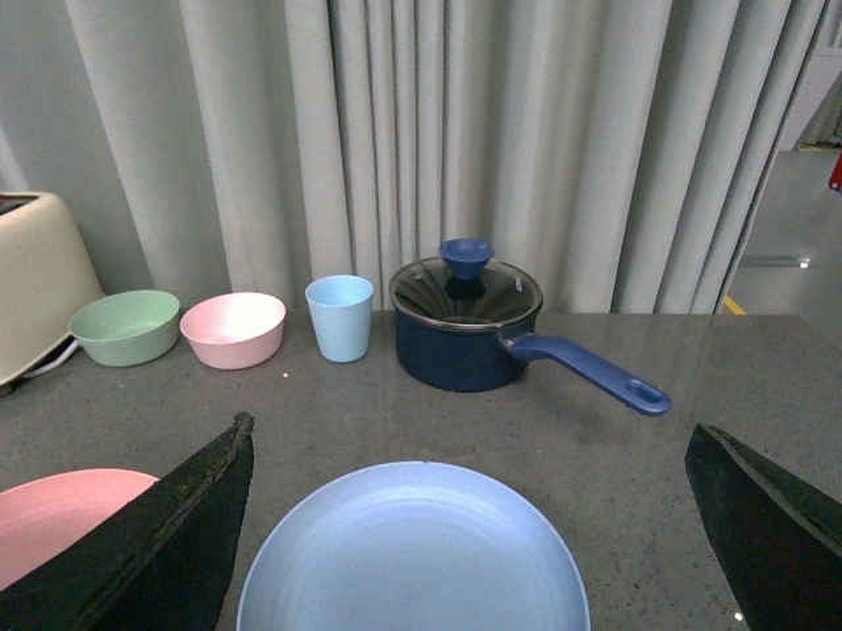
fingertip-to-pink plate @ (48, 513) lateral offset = left 29.7 cm
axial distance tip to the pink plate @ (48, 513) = 19.6 cm
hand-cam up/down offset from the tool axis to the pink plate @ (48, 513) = down 25.9 cm
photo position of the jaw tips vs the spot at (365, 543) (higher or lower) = higher
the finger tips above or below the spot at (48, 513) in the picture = above
